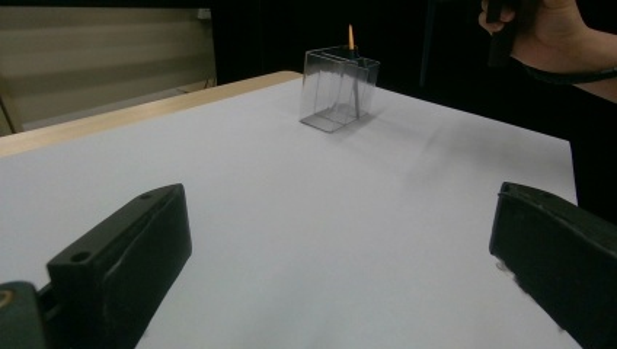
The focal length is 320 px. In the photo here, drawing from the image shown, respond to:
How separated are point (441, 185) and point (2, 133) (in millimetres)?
1571

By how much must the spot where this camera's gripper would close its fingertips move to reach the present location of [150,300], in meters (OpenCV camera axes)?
(-0.045, 0.020, -0.044)

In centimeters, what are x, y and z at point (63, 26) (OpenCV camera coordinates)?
(-96.0, -57.8, 122.3)

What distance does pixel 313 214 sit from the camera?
295 mm

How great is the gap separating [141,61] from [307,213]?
1.603 m

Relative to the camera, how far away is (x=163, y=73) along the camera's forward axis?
1663 mm

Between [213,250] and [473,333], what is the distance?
0.636 ft

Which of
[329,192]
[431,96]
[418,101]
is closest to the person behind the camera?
[329,192]

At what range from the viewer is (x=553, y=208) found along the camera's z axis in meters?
0.067

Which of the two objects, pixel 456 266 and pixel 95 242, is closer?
pixel 95 242

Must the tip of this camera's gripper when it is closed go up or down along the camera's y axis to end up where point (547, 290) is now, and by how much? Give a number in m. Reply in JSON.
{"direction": "down", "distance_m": 0.017}

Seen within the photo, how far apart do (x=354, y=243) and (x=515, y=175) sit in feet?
0.908

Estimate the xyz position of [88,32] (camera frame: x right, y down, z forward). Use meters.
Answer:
(-0.917, -0.590, 1.298)

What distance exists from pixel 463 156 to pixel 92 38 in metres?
1.534

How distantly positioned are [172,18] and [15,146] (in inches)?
57.68

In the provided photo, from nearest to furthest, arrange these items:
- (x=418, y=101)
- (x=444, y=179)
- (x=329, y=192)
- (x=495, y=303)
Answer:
(x=495, y=303) < (x=329, y=192) < (x=444, y=179) < (x=418, y=101)

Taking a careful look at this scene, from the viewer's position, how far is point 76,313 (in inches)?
2.18

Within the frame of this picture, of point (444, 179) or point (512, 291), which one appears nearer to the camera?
point (512, 291)

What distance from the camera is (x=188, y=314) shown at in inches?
7.76

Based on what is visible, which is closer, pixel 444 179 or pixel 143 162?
pixel 143 162

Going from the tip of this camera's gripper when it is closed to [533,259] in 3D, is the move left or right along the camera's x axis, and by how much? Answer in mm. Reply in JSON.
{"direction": "right", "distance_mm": 40}

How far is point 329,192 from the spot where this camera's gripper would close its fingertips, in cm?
21.4

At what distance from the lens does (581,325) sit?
0.195ft

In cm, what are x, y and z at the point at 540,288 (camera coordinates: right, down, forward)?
(5.1, 2.5, 6.9)

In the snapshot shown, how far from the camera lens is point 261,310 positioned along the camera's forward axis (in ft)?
0.677

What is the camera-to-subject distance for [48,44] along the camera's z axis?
1.203 metres

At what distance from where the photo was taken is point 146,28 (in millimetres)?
1490
